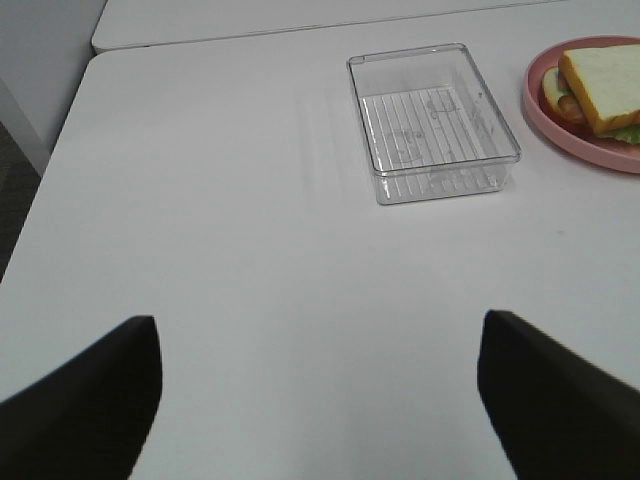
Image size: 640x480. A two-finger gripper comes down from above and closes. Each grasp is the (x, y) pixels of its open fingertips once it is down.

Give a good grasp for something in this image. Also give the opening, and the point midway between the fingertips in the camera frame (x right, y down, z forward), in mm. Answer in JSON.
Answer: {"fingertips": [[457, 115], [503, 110]], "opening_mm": 47, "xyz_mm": [170, -110, 519]}

